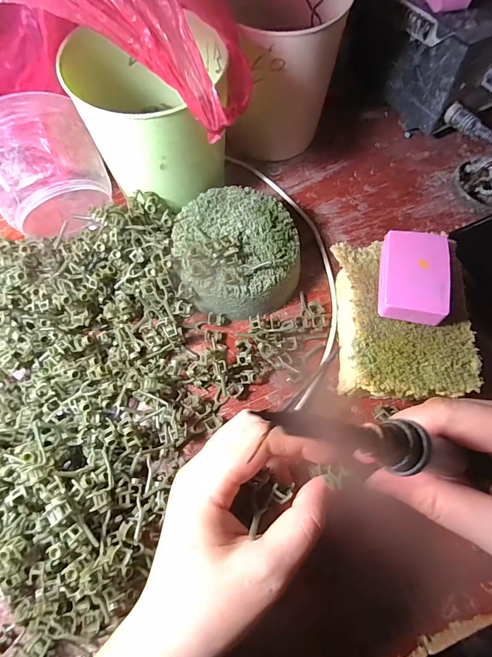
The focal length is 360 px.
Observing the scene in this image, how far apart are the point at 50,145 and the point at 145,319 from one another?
0.14 m

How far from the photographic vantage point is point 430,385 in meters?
0.25

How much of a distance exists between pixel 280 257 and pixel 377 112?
0.25 metres

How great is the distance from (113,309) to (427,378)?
0.24 m

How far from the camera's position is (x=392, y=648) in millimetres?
217

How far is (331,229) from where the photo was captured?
34.9cm

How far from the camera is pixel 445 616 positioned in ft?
0.74

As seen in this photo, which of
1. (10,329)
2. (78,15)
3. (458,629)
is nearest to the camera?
(78,15)

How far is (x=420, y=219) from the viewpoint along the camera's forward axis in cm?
35.4

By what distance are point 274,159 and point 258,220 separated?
122 millimetres

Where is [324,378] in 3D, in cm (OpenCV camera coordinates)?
(6.3, 4.0, 28.9)

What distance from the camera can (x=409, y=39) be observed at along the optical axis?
35.1cm

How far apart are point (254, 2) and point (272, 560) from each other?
43.4 cm

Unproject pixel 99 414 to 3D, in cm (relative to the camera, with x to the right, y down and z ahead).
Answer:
(-10.3, 6.1, 25.4)

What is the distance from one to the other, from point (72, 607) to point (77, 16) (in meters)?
0.34

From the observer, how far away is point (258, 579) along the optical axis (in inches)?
6.03

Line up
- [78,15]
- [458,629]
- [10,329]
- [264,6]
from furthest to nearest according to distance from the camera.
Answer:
[264,6], [10,329], [458,629], [78,15]

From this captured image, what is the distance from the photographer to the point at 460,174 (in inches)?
14.65

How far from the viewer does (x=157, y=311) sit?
292 mm

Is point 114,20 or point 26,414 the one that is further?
point 26,414

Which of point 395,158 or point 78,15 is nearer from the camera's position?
point 78,15

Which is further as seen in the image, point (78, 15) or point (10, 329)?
point (10, 329)

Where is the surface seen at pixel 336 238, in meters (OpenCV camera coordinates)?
(0.085, -0.084, 0.345)
